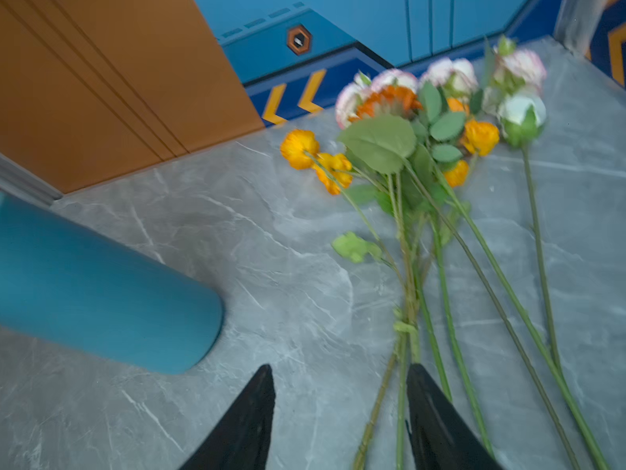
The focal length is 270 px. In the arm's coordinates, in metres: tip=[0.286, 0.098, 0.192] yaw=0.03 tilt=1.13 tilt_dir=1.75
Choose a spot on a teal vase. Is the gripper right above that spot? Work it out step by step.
Teal vase: pixel (85, 291)
Going straight down, the gripper lands at: (399, 411)
Error right in the image ≈ -0.211 m
Error up in the image ≈ 0.069 m
Image right, in the arm's axes = (cos(yaw), sin(yaw)) = (cos(0.03), sin(0.03)) = (1.000, 0.030)
Image up, in the arm's axes = (-sin(yaw), cos(yaw)) = (-0.030, 1.000)
Move = error right × image right + error up × image up = -0.211 × (1.000, 0.030) + 0.069 × (-0.030, 1.000) = (-0.213, 0.063) m
Target = tip + move = (0.286, 0.098) + (-0.213, 0.063) = (0.073, 0.161) m
Length of the move = √((-0.213)² + 0.063²) = 0.222 m
Lined up (within 0.02 m)? 0.222 ≥ 0.02, so no
